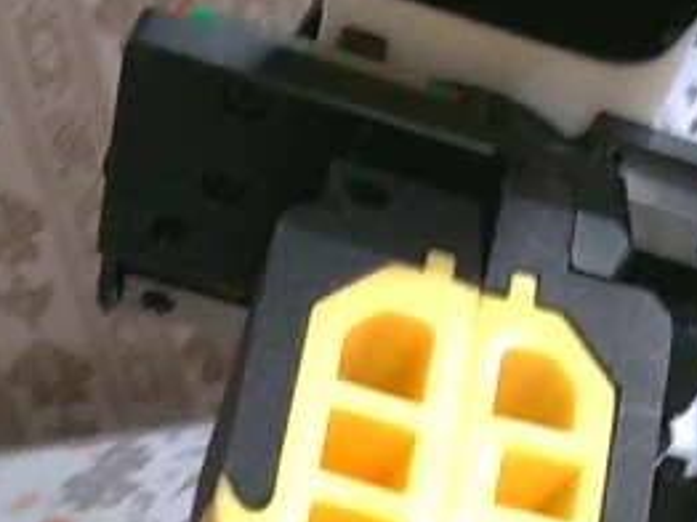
Which one is more in the foreground, the surface at (25, 299) or the surface at (395, 238)? Answer in a sentence.
Of the surface at (25, 299) and the surface at (395, 238), the one in front from the camera's view is the surface at (395, 238).
Q: distance between the surface at (333, 352) and the surface at (395, 238)? A rough figure will do. Answer in a sentence.
From the surface at (333, 352) to the surface at (395, 238) it is 0.02 m.
Let me check the distance from the surface at (25, 299) to the surface at (99, 446). A rough figure will do. Answer in a sentence.
The distance of the surface at (25, 299) from the surface at (99, 446) is about 0.13 m.
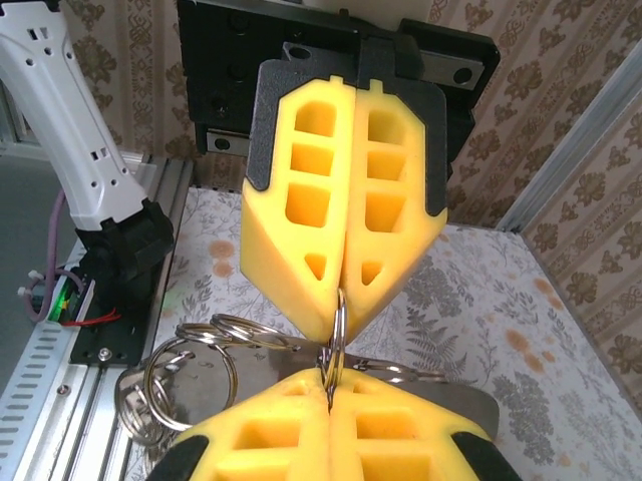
Which one is more in the foreground, the surface at (472, 305) or the surface at (562, 274)? Answer in a sentence.
Of the surface at (472, 305) and the surface at (562, 274), the one in front from the camera's view is the surface at (472, 305).
Q: distance between the surface at (353, 439) and the surface at (562, 274)? A rough figure will do. Answer in a sentence.
From the surface at (353, 439) to the surface at (562, 274) it is 0.89 m.
Let me check the distance from the surface at (190, 32) to the surface at (305, 269). A rough figure will do. Answer in a sentence.
The distance of the surface at (190, 32) from the surface at (305, 269) is about 0.08 m.
